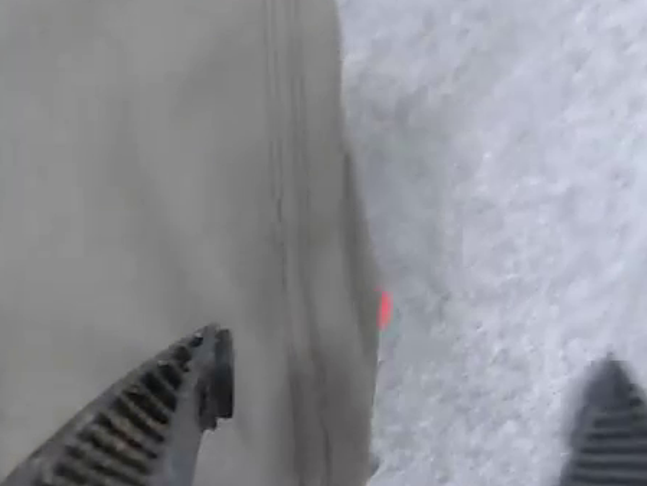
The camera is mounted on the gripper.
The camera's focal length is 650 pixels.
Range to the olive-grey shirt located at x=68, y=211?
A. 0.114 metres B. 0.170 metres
B.
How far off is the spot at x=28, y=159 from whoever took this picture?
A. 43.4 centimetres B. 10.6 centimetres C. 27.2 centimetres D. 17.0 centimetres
D.
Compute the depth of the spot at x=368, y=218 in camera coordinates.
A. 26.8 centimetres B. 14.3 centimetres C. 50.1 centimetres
A.
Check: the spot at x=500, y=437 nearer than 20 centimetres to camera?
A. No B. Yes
A.
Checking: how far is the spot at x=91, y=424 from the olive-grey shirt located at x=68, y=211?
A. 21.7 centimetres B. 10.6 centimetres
B.
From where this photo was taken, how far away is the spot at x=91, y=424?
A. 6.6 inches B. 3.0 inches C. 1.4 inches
B.
